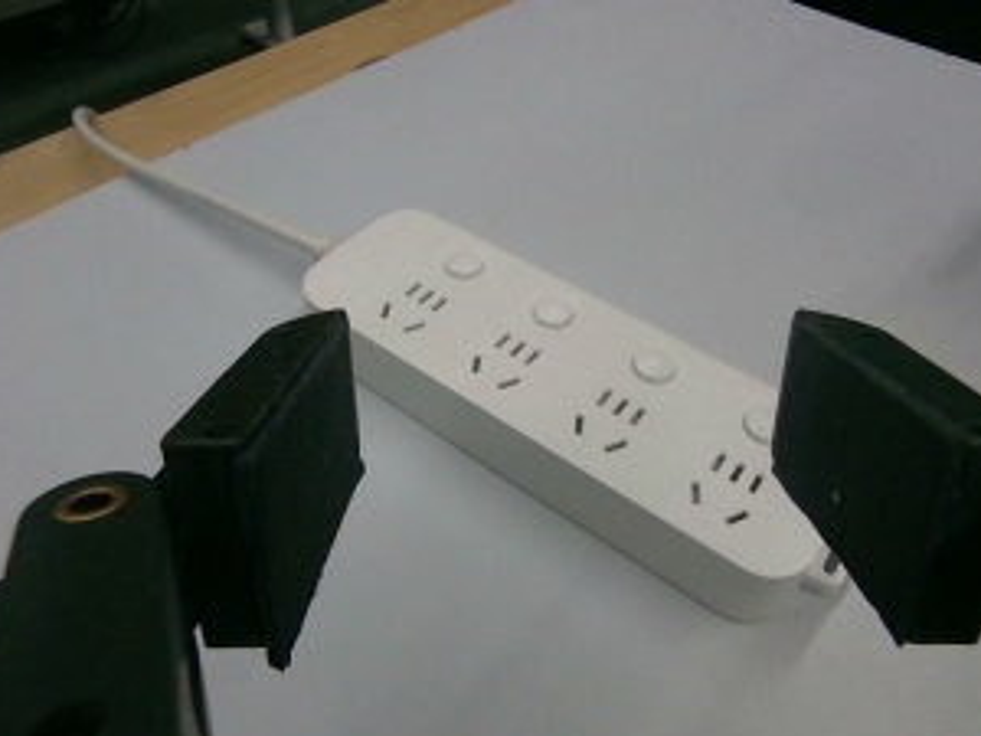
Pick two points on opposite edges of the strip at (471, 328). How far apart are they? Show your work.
Actual span ≈ 7.3 cm
Opposite edges: (417, 415), (516, 258)
Span in the image = √((516 - 417)² + (415 - 258)²) = 186 px
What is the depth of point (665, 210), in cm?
35.0
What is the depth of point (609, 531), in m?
0.231
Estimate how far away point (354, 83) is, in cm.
41.6
